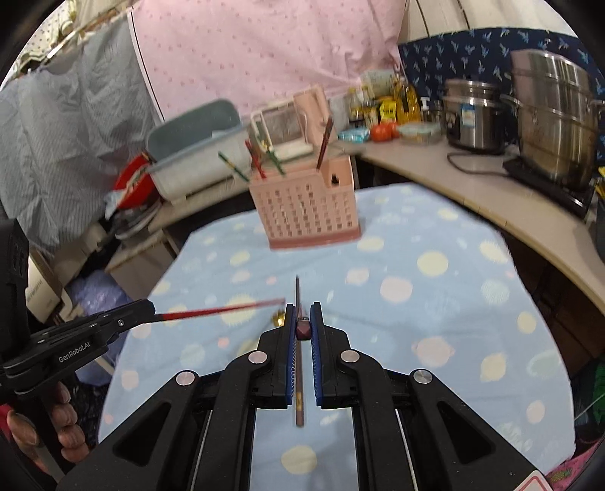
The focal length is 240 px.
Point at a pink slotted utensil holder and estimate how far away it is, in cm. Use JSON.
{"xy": [307, 207], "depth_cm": 40.3}
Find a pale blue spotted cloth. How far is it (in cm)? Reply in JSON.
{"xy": [429, 290], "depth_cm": 29.2}
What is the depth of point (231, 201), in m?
0.750
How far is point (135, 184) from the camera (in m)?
0.743
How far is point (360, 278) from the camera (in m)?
0.348
